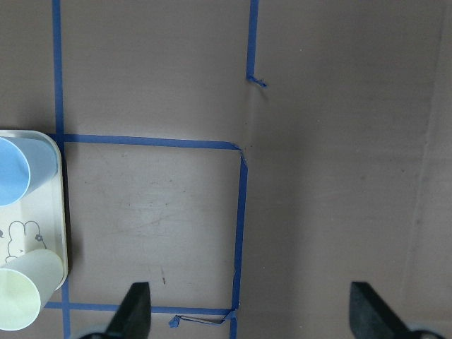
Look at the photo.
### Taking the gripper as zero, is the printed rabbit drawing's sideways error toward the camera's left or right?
Left

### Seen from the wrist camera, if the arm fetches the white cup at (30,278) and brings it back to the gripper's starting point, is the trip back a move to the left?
No

